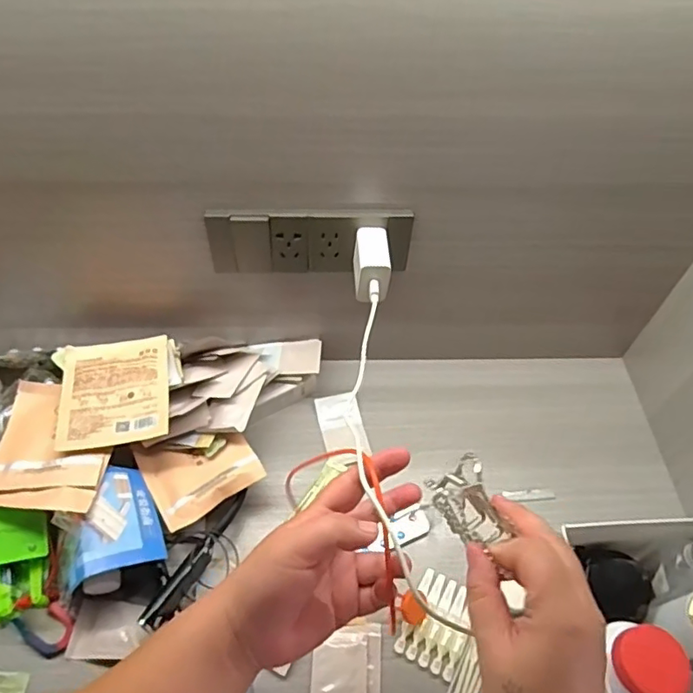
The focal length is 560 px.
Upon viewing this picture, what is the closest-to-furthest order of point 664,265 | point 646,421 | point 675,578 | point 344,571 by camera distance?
1. point 344,571
2. point 675,578
3. point 664,265
4. point 646,421

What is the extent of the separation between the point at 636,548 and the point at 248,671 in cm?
40.3

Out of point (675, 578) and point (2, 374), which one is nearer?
point (675, 578)

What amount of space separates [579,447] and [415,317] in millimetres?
246

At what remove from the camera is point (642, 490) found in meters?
0.637

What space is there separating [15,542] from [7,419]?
4.94 inches

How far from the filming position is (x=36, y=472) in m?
0.535

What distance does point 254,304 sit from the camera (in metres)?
0.666

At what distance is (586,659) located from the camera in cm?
28.9

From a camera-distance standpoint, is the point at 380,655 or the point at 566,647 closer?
the point at 566,647

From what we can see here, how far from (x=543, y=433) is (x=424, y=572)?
22.3cm

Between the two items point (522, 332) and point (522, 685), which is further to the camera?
point (522, 332)

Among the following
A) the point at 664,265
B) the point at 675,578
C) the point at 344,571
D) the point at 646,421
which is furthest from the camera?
the point at 646,421

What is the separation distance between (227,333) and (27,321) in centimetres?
24.5

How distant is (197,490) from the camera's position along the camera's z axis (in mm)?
555

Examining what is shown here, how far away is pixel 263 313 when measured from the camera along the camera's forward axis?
0.672 meters

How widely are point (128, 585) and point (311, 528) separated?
301 mm

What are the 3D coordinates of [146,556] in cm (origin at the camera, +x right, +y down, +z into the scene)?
(-18.1, 19.0, 51.0)

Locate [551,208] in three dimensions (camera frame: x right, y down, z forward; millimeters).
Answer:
(218, -146, 597)

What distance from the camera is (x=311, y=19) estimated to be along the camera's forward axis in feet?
1.340

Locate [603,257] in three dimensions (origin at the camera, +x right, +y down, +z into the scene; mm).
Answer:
(289, -100, 632)

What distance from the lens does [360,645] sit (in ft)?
1.705

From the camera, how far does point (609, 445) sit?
66.6 cm
